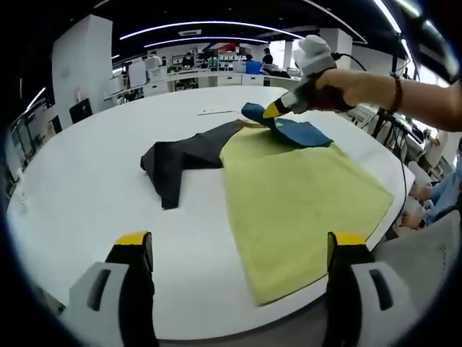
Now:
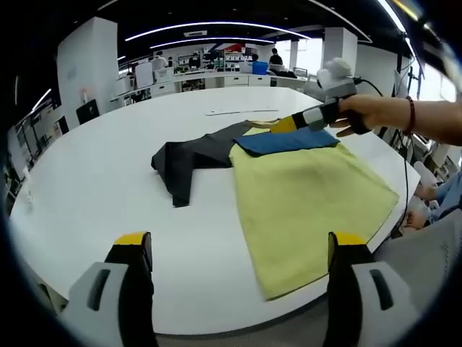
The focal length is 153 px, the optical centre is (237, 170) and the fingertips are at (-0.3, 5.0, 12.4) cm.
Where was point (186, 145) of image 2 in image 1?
[176, 145]
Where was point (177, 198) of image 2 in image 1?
[166, 200]
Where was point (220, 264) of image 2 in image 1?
[210, 268]
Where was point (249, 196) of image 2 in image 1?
[239, 198]
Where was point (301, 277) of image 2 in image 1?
[294, 281]
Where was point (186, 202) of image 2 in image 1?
[175, 205]
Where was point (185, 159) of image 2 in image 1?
[174, 159]
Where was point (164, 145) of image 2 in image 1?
[154, 145]
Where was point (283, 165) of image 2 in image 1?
[274, 165]
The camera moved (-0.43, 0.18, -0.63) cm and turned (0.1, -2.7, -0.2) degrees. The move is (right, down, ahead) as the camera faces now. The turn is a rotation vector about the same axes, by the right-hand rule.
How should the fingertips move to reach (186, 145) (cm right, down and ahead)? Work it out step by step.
Same point in image 1: (176, 145)
Lens distortion: small
Without the rotation = (176, 145) rotated by (-0.1, 2.7, 0.2) degrees = (184, 146)
Disparity in x = 184 - 186 = -2 px, too small to triangulate
Depth ~ 30.6 cm
Right of the camera ~ -10.8 cm
Down from the camera ~ -5.3 cm
Offset = (right, down, depth) - fingertips = (-10.8, -5.3, 30.6) - (-0.3, 5.0, 12.4) = (-10.5, -10.3, 18.2) cm
Would the fingertips close on that exact spot? no
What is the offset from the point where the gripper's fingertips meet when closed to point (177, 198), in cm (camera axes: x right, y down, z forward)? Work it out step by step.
Same point in image 1: (166, 200)
Lens distortion: small
Without the rotation = (166, 200) rotated by (-0.1, 2.7, 0.2) degrees = (174, 199)
Disparity in x = 174 - 177 = -3 px, too small to triangulate
Depth ~ 22.6 cm
Right of the camera ~ -9.5 cm
Down from the camera ~ 4.4 cm
Offset = (right, down, depth) - fingertips = (-9.5, 4.4, 22.6) - (-0.3, 5.0, 12.4) = (-9.2, -0.6, 10.2) cm
Would the fingertips close on that exact spot? no
